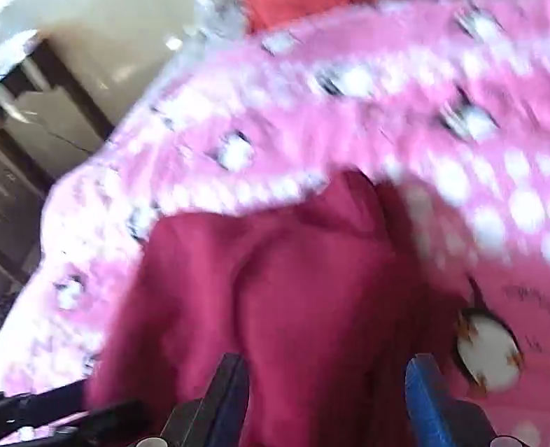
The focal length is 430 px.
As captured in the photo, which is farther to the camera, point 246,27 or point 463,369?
point 246,27

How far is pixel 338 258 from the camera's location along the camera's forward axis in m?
0.196

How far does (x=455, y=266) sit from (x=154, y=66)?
62.36 inches

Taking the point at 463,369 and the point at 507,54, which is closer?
the point at 463,369

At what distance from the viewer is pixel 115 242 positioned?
0.421m

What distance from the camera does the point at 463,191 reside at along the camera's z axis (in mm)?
221

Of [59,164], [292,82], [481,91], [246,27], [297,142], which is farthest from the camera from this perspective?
[59,164]

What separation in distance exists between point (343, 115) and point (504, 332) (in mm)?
191

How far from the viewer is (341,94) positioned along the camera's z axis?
1.091 feet

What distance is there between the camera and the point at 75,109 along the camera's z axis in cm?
177.3

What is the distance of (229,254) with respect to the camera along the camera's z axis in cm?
21.1

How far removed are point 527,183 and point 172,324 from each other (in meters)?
0.208

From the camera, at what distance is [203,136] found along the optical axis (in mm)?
391

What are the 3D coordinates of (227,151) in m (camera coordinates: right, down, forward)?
(-0.040, -0.061, 0.362)

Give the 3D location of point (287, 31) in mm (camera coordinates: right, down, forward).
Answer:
(9, -202, 424)

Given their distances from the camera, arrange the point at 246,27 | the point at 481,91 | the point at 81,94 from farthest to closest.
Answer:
the point at 81,94, the point at 246,27, the point at 481,91

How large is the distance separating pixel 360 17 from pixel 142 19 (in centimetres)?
126.3

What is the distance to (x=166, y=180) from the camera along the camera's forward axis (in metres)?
0.396

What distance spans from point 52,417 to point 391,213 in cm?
23.3

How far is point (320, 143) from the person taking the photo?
30.2 cm

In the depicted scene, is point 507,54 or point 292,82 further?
point 292,82

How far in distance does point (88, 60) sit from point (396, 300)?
1.799m

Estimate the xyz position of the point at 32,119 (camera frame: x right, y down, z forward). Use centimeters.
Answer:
(-97.6, -42.5, 150.5)
